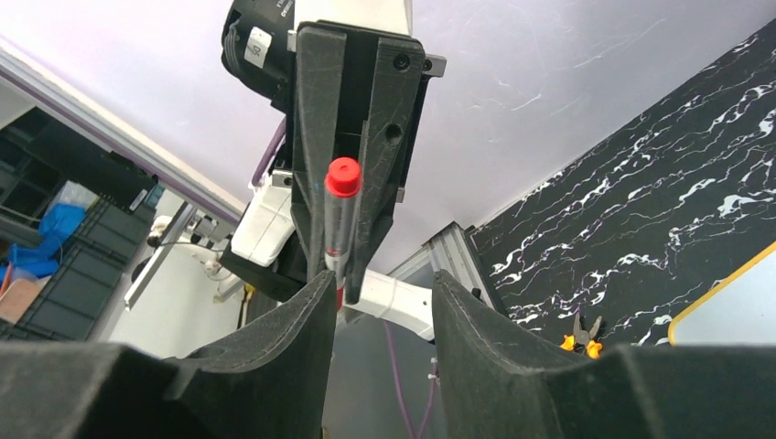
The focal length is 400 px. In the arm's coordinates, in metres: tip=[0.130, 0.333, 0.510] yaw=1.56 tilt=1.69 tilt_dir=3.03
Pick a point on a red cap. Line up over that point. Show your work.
Red cap: at (343, 177)
Where the gripper would land: (383, 274)
Error right in the image ≈ 0.022 m, after correcting for the viewing angle (in raw pixels, the point is left of the landing spot)
Error up in the image ≈ -0.007 m, after correcting for the viewing angle (in raw pixels, the point is above the landing spot)
Image right, in the arm's axes = (cos(yaw), sin(yaw)) = (cos(1.56), sin(1.56)) = (0.011, 1.000)
Image up, in the arm's axes = (-sin(yaw), cos(yaw)) = (-1.000, 0.011)
Move = error right × image right + error up × image up = 0.022 × (0.011, 1.000) + (-0.007) × (-1.000, 0.011) = (0.007, 0.022) m
New position = tip + move = (0.130, 0.333) + (0.007, 0.022) = (0.137, 0.355) m
Length of the move = √(0.007² + 0.022²) = 0.023 m
Already lined up (within 0.02 m)? 0.023 ≥ 0.02, so no
